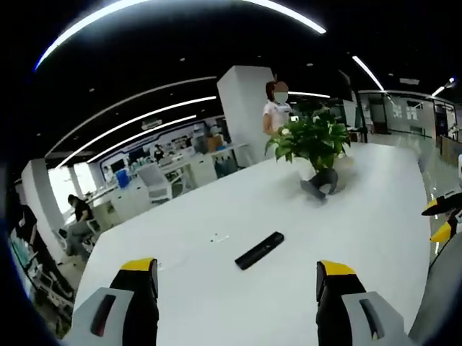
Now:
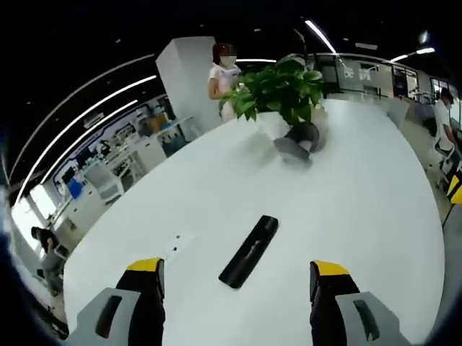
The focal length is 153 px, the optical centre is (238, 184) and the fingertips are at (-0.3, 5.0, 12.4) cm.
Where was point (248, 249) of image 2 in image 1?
[260, 248]
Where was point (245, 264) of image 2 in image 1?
[256, 256]
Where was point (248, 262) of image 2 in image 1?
[258, 256]
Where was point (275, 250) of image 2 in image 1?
[277, 253]
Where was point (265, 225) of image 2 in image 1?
[275, 238]
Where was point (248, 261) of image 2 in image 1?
[258, 255]
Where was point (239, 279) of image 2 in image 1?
[249, 264]
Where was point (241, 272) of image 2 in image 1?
[252, 260]
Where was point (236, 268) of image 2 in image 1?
[250, 257]
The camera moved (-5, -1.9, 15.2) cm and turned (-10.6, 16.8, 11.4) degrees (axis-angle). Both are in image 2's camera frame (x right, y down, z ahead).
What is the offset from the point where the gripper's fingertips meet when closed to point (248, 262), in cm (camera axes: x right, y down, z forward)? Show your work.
Same point in image 1: (258, 256)
Lens distortion: small
With the camera's turn undone = (258, 256) rotated by (10.6, -16.8, -11.4) degrees = (223, 223)
Disparity in y = 223 - 262 = -39 px
Pixels from centre = 223 - 184 = 39 px
Depth = (focal length · move down - pixels from centre · move ahead) / disparity = (153 · (-1.9) - 39 · 15.2) / (-39) = (-290.7 - 592.8) / (-39) = -883.5 / (-39) = 22.7 cm
Right of the camera ≈ 1.6 cm
Down from the camera ≈ 12.8 cm
From the fingertips = (right, down, depth) - fingertips = (1.6, 12.8, 22.7) - (-0.3, 5.0, 12.4) = (1.9, 7.8, 10.3) cm
If I closed now, would that point be between the fingertips? no
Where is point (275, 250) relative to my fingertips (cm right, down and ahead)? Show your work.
Same point in image 1: (277, 253)
Lens distortion: too large to triangulate
Depth by eye ≈ 24.3 cm
Right of the camera ≈ 6.3 cm
Down from the camera ≈ 11.4 cm
From the fingertips = (right, down, depth) - fingertips = (6.3, 11.4, 24.3) - (-0.3, 5.0, 12.4) = (6.6, 6.4, 11.9) cm
If I closed now, would that point be between the fingertips? no
